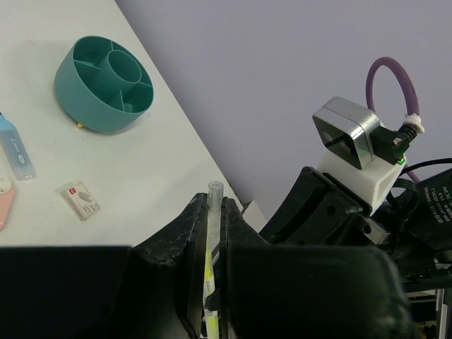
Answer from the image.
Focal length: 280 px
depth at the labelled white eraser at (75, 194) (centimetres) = 42
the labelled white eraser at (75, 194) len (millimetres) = 54
